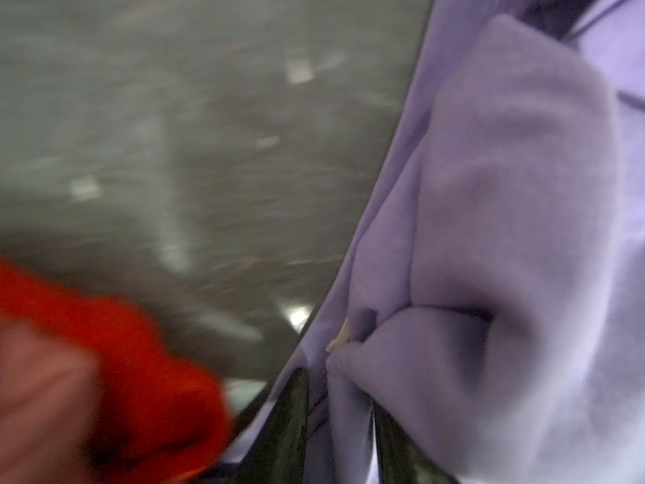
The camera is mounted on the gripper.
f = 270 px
Q: Depth estimate for the surface at (323, 139), please.
A: 6.8 cm
Q: Depth estimate for the surface at (241, 432), please.
A: 10.4 cm
Q: Depth estimate for the surface at (144, 132), please.
A: 6.1 cm
Q: Depth estimate for the surface at (170, 224), please.
A: 7.0 cm
Q: Depth estimate for the surface at (249, 110), please.
A: 6.3 cm
